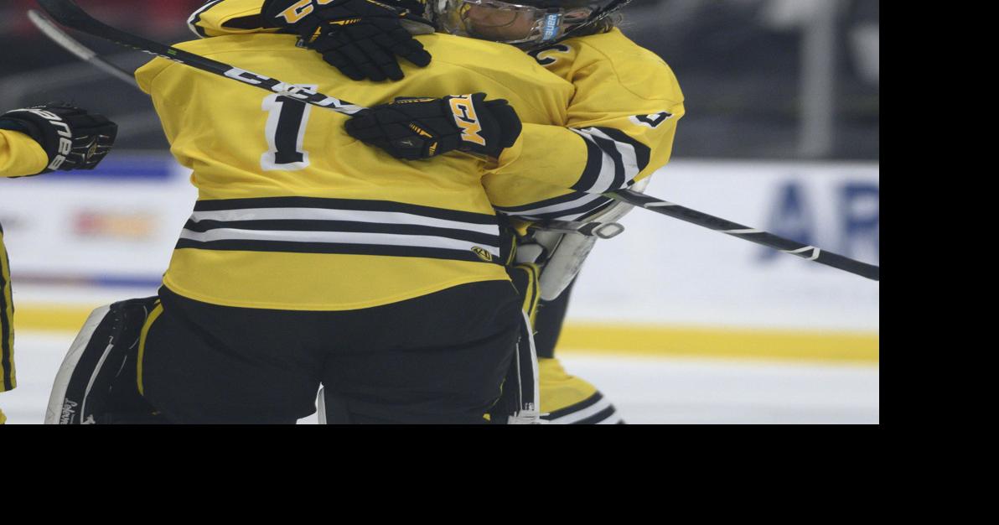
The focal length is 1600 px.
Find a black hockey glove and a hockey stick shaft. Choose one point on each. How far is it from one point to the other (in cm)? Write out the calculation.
Black hockey glove: pixel (437, 125), depth: about 302.1 cm
Hockey stick shaft: pixel (747, 234), depth: about 352.1 cm
Difference across the image: about 68.9 cm
Depth difference = 352.1 - 302.1 = 50.0 cm
Distance = sqrt(difference across the image^2 + depth difference^2) = sqrt(68.9^2 + 50.0^2) = 85.1 cm
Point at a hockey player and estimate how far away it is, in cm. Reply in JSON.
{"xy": [333, 238], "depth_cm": 300.4}
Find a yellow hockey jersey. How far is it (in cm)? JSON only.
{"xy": [328, 178], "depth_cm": 303.4}
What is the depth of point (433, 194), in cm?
307.0
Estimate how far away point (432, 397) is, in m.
3.061
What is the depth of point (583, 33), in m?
3.393
